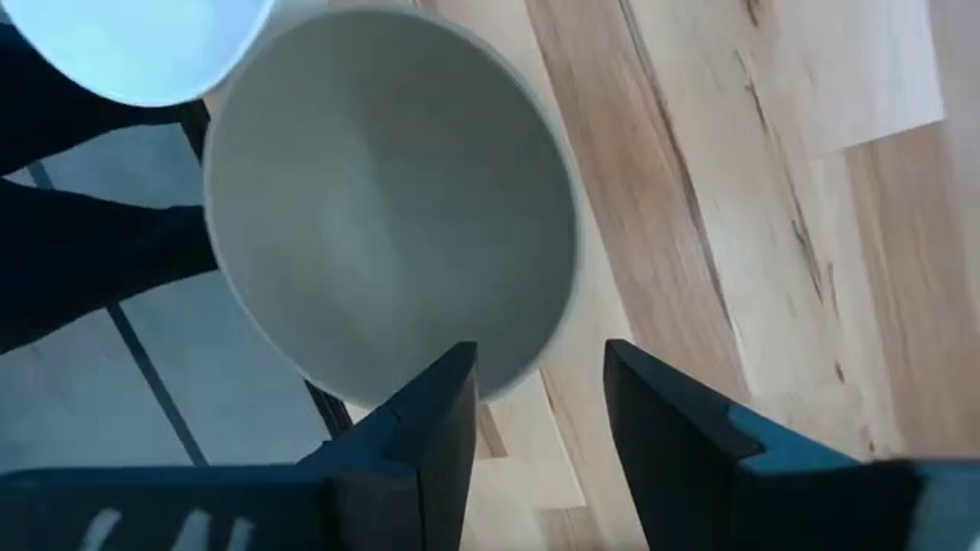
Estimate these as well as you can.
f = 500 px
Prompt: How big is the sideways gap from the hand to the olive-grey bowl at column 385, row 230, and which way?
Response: 6.6 centimetres to the left.

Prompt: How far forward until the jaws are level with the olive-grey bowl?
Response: ~13.7 centimetres.

